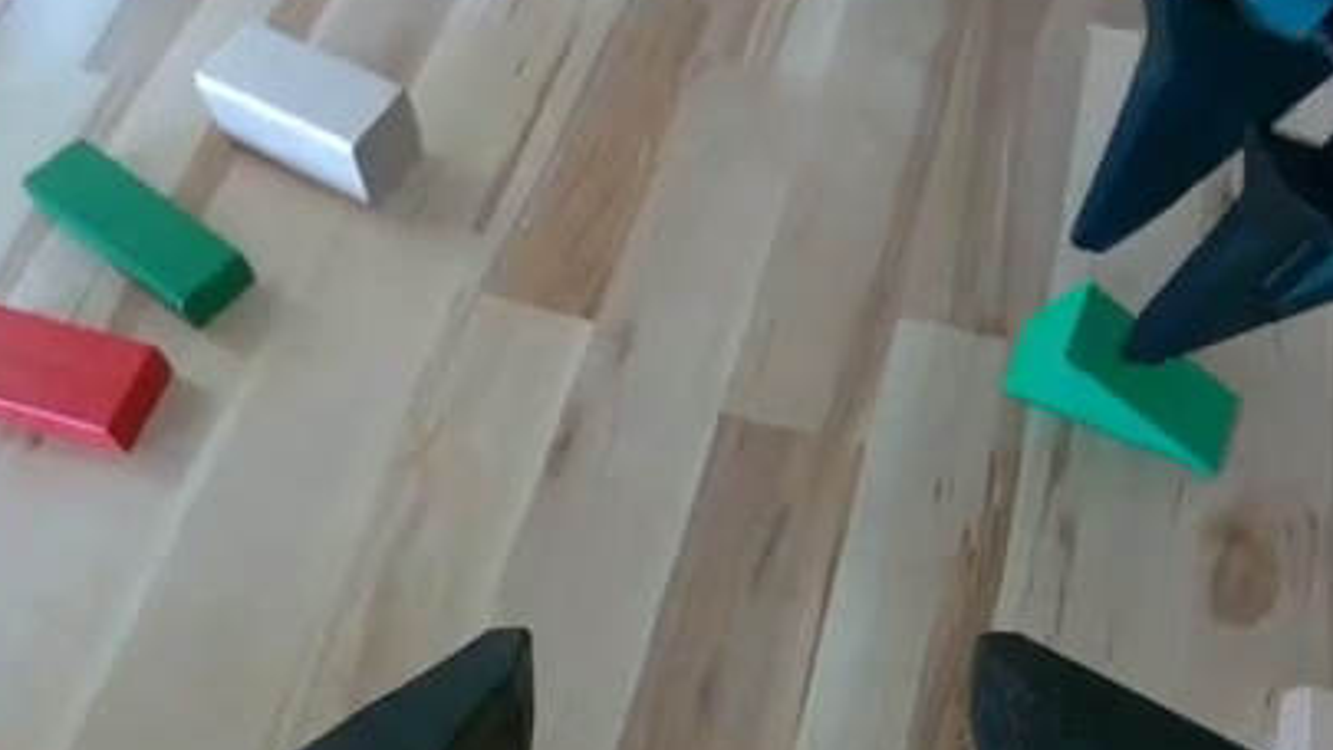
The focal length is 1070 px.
Relative to the camera, the red block located at 47,376 sits at a depth of 30.2 cm.
The estimated length of the natural block located at 307,113 is 7.0 cm.
To fit around the natural block located at 307,113, the fingers should spread 3.8 cm.
By my estimate, the green block located at 1123,383 is 30.2 cm from the camera.
